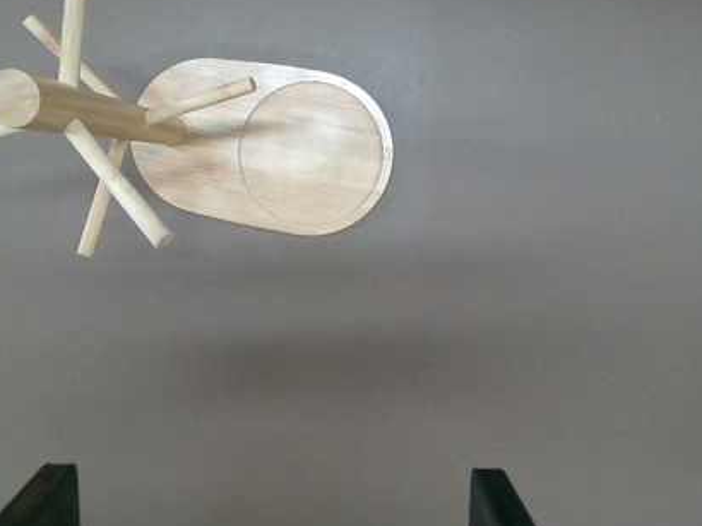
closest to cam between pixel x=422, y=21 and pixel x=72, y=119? Pixel x=72, y=119
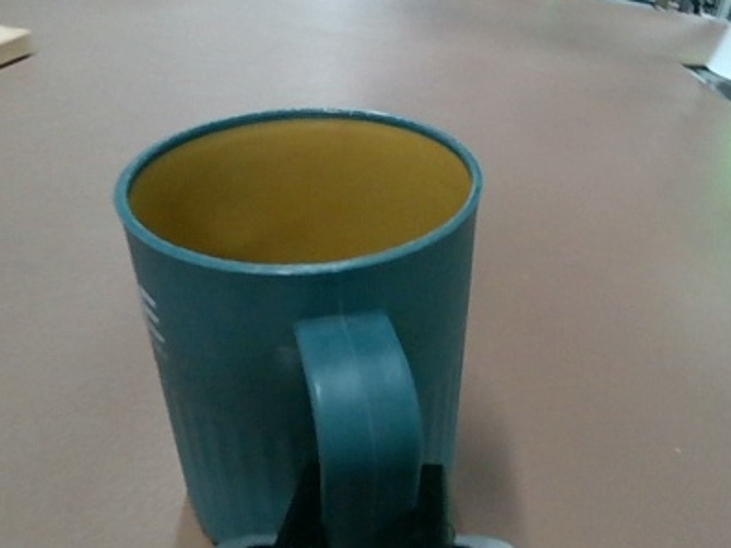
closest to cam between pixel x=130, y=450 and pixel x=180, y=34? Pixel x=130, y=450
